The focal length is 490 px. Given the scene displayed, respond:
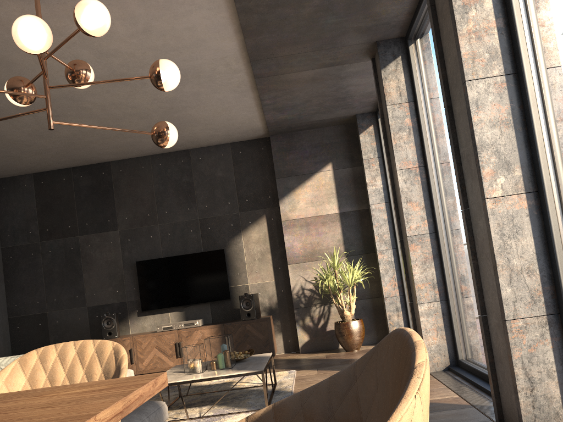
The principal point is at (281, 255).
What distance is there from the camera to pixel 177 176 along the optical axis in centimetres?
695

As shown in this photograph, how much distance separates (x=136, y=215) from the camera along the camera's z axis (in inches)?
273

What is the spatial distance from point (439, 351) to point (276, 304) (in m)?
2.92

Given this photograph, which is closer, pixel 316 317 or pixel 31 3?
pixel 31 3

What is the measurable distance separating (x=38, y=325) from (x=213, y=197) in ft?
10.2

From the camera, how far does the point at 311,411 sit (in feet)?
2.66

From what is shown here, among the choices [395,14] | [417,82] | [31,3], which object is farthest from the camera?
[417,82]

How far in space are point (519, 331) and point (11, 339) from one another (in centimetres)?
685

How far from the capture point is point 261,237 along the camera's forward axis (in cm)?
683

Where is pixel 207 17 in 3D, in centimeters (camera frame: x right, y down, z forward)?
(-57, -184, 376)

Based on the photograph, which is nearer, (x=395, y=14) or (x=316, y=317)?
(x=395, y=14)

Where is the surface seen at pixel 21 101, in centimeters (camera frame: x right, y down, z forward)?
(-170, -100, 317)

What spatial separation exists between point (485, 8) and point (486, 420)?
221 cm

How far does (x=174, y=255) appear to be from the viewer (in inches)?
271

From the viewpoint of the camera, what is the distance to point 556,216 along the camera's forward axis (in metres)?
2.31

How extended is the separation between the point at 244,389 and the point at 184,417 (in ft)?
2.78

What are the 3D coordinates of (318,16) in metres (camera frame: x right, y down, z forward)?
(0.30, -1.91, 3.87)

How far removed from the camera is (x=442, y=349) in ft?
13.8

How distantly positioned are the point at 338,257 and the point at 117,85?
3.43 m

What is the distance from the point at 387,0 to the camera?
3.79 metres

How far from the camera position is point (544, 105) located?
2.29 m

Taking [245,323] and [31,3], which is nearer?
[31,3]

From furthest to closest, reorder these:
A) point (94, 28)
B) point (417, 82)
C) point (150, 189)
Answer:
point (150, 189)
point (417, 82)
point (94, 28)
